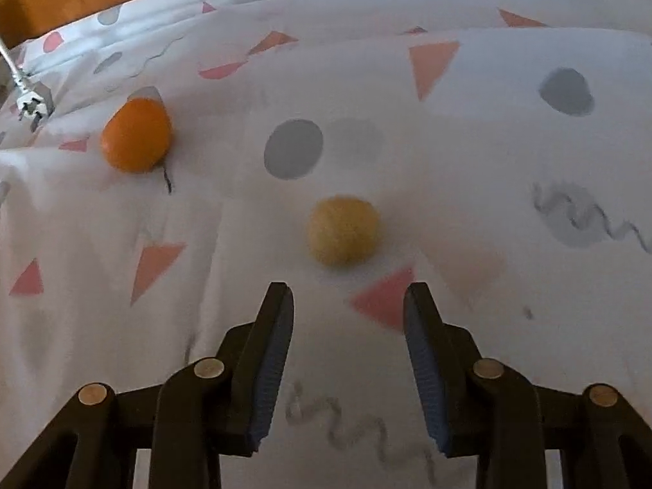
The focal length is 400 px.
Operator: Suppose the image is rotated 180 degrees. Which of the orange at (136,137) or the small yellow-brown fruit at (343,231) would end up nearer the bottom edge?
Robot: the orange
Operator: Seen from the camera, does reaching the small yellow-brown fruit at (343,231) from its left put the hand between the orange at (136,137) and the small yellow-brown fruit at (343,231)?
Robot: yes
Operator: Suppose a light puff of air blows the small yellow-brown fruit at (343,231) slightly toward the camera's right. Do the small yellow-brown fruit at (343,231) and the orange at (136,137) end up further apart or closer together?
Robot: further apart
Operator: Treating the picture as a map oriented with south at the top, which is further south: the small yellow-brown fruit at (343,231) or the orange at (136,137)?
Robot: the orange
